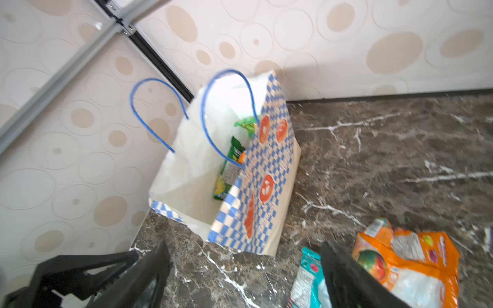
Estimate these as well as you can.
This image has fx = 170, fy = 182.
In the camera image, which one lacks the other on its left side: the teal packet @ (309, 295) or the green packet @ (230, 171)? the green packet
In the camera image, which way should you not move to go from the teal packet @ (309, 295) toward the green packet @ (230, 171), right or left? right
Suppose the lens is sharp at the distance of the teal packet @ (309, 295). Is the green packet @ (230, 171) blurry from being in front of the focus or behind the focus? behind the focus
